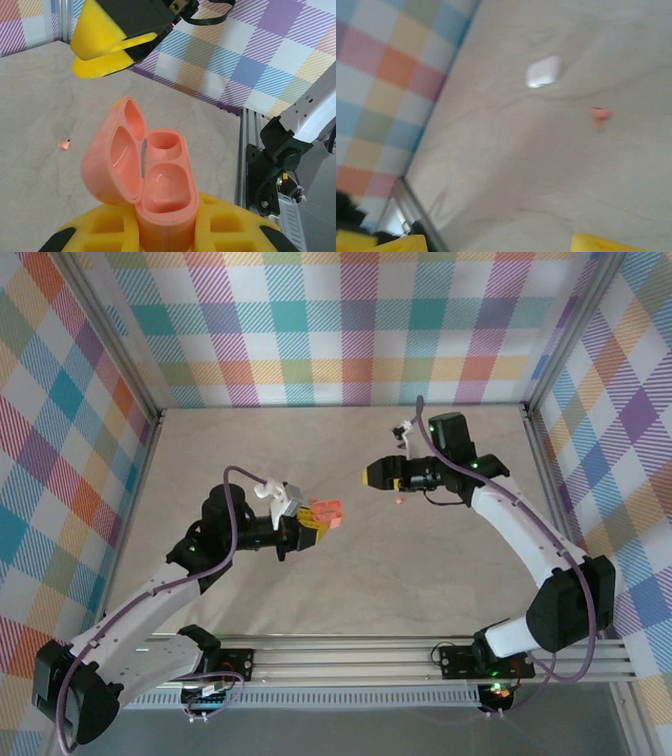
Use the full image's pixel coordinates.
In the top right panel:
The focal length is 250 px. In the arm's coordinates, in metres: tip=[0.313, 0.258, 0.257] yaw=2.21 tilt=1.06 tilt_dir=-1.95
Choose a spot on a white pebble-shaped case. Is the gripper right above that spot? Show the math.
White pebble-shaped case: at (543, 71)
Where the gripper would land: (660, 248)
Offset right in the picture ≈ -0.102 m
Offset up in the picture ≈ 0.273 m
Picture right, in the arm's axes = (cos(yaw), sin(yaw)) = (cos(2.21), sin(2.21)) = (-0.597, 0.803)
Picture up, in the arm's axes = (-sin(yaw), cos(yaw)) = (-0.803, -0.597)
Move = offset right × picture right + offset up × picture up = -0.102 × (-0.597, 0.803) + 0.273 × (-0.803, -0.597) = (-0.158, -0.245) m
Goal = tip + move = (0.313, 0.258) + (-0.158, -0.245) = (0.155, 0.013) m
Distance to move = √((-0.158)² + (-0.245)²) = 0.292 m
Lined up (within 0.02 m)? 0.292 ≥ 0.02, so no
